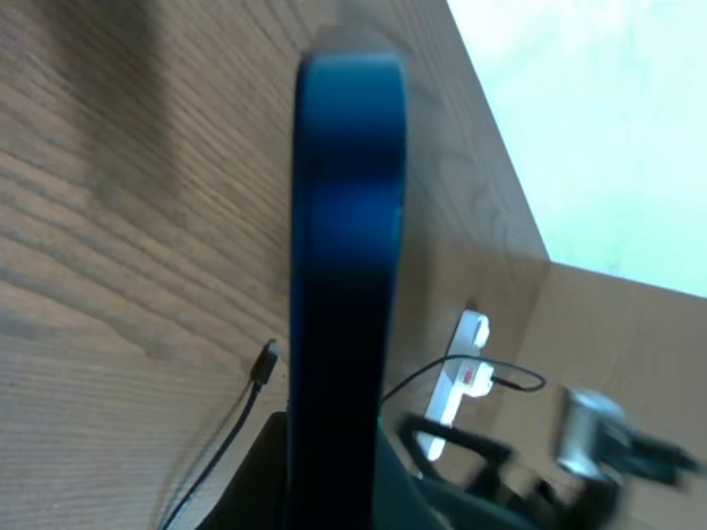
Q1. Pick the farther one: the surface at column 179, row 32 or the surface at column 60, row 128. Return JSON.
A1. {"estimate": "surface at column 179, row 32"}

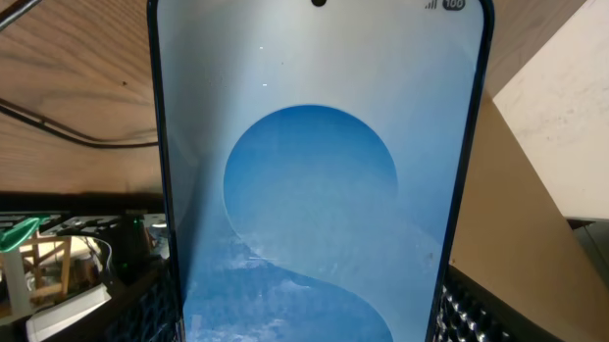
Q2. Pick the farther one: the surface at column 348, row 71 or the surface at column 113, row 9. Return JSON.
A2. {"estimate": "surface at column 113, row 9"}

